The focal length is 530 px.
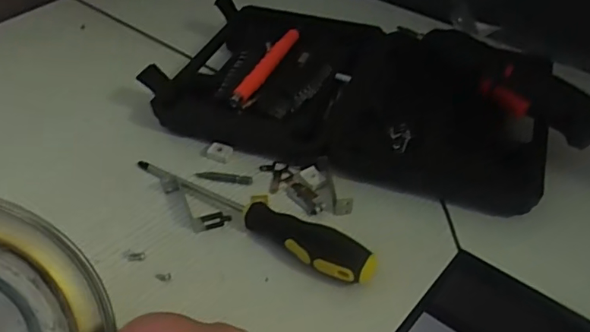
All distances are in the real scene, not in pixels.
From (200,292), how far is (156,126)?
0.193 m

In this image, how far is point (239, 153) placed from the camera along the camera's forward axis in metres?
0.468

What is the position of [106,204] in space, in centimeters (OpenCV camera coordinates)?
(-15.1, 3.1, 42.5)

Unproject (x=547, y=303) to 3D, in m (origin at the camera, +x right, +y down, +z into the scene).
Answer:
(0.177, 0.096, 0.366)

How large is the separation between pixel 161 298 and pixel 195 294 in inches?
0.92

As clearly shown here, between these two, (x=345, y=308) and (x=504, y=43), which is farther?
(x=504, y=43)

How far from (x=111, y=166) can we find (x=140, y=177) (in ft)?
0.100

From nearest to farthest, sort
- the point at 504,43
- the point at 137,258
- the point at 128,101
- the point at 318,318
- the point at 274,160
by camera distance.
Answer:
the point at 318,318 < the point at 137,258 < the point at 274,160 < the point at 128,101 < the point at 504,43

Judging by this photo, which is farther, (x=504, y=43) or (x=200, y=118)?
(x=504, y=43)

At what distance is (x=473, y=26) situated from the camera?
60.9cm

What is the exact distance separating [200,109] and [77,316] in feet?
0.920

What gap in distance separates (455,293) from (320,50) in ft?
0.926

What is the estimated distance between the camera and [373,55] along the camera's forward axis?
1.786ft

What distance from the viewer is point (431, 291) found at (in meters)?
0.371

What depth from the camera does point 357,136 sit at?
453mm

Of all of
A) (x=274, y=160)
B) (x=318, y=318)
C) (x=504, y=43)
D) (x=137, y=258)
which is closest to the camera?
(x=318, y=318)

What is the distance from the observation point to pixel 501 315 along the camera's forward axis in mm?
433

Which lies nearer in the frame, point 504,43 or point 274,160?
point 274,160

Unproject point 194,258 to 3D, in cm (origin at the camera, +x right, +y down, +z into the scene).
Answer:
(-7.4, 6.8, 38.8)

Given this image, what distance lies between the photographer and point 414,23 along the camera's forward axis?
60.7cm

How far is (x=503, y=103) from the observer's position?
443mm

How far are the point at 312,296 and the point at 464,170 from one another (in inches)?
7.05

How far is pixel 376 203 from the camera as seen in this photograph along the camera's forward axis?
0.424m
